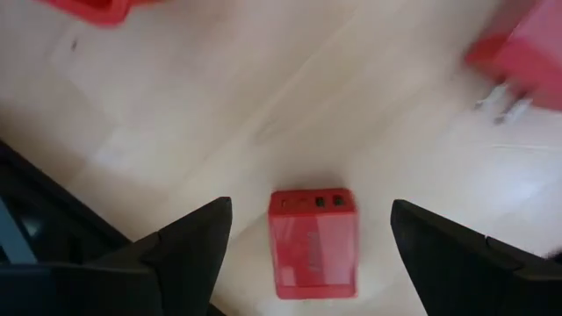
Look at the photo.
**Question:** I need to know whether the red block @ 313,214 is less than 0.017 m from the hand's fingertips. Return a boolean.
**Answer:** False

